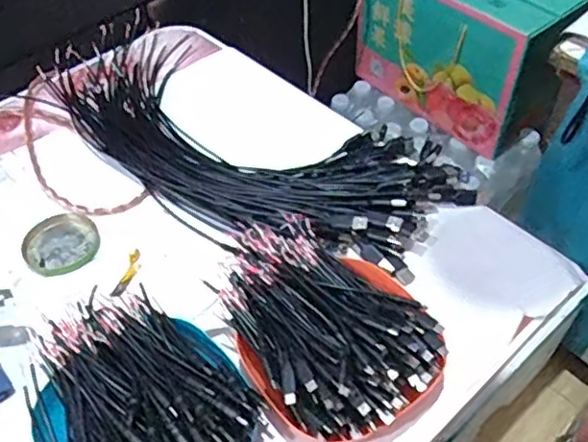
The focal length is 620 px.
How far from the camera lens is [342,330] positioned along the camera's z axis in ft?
1.400

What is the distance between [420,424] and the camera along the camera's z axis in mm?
448

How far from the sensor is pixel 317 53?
1.048 meters

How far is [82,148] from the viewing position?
25.85 inches

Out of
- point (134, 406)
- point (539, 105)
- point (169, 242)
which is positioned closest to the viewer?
point (134, 406)

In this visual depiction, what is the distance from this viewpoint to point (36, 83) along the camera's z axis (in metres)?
0.710

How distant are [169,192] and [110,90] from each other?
19.2cm

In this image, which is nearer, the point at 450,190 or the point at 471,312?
the point at 471,312

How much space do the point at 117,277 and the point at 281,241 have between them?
155mm

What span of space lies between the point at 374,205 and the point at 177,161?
0.200 metres

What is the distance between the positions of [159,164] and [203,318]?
0.598 ft

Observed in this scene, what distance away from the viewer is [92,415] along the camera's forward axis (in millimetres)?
408

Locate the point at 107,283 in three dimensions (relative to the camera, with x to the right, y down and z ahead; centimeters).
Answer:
(-16.2, 5.5, 54.1)

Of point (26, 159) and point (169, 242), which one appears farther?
point (26, 159)

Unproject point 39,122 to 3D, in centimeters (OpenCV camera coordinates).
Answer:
(-28.2, -10.9, 69.0)

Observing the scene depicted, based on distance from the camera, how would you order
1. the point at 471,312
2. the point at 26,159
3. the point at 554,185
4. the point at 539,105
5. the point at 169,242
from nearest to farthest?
the point at 471,312 < the point at 169,242 < the point at 26,159 < the point at 554,185 < the point at 539,105

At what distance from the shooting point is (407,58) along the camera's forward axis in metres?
1.053

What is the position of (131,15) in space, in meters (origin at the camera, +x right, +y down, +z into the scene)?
(-0.199, -0.251, 0.761)

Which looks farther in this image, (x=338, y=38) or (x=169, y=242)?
(x=338, y=38)

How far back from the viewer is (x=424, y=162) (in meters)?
0.601

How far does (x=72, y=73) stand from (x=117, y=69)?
51mm

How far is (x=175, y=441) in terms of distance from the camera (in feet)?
1.290

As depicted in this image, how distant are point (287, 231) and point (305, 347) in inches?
4.46
